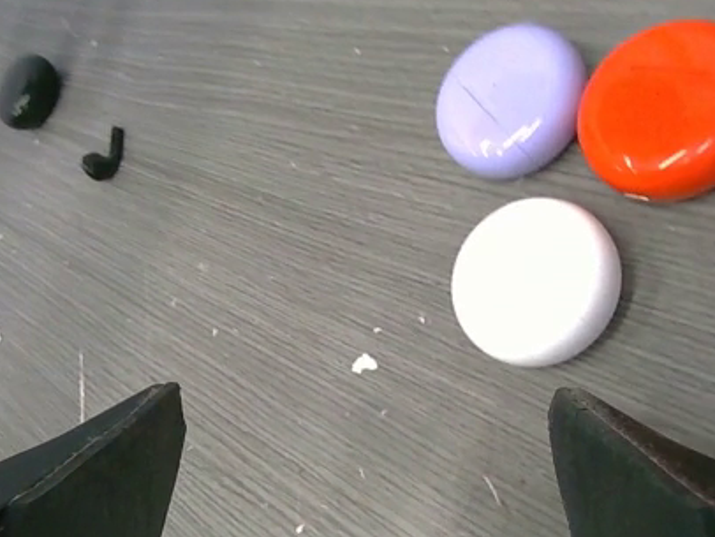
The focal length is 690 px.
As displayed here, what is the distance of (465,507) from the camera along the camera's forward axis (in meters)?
0.203

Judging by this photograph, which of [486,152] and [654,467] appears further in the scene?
[486,152]

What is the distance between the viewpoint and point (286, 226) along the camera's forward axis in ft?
0.938

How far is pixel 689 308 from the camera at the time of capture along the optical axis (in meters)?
0.181

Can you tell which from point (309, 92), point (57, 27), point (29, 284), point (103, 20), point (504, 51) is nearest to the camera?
point (504, 51)

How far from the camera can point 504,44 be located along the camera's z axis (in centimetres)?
21.8

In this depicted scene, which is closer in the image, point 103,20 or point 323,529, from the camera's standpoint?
point 323,529

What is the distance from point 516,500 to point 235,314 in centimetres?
14.4

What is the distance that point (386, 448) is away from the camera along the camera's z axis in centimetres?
22.6

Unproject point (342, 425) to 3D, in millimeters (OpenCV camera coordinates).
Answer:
(-5, 55, 240)

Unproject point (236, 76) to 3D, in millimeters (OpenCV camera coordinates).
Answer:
(-57, -90, 335)

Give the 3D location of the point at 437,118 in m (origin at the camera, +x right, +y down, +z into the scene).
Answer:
(0.026, -0.049, 0.229)

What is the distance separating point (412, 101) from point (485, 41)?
0.044 meters

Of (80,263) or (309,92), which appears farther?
(80,263)

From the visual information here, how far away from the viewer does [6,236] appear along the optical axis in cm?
44.1

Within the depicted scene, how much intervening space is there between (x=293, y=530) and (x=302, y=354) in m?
0.064

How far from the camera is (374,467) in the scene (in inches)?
8.95

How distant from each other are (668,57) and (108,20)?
35.3 centimetres

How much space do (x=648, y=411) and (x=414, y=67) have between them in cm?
15.4

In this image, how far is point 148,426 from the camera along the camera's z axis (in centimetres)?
13.0

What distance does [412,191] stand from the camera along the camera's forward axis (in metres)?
0.251

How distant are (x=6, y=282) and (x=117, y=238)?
0.113 meters

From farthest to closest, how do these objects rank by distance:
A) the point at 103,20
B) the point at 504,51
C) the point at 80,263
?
the point at 103,20
the point at 80,263
the point at 504,51
